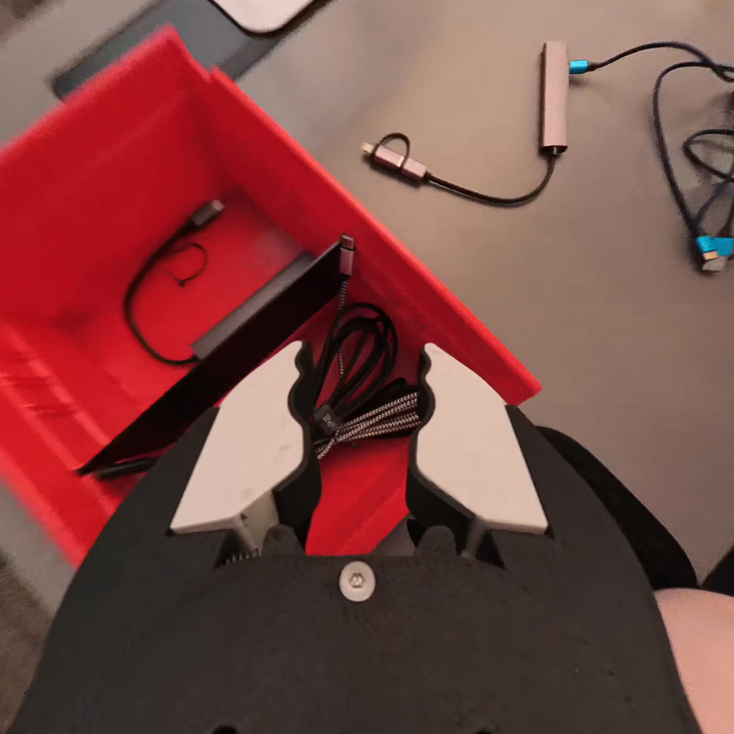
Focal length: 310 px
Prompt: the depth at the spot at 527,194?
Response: The spot at 527,194 sits about 26.9 centimetres away.

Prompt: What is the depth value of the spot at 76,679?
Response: I'd estimate 4.3 centimetres.

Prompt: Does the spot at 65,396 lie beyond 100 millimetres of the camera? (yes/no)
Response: Yes.

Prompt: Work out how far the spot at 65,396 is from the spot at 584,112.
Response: I'd say 47.2 centimetres.

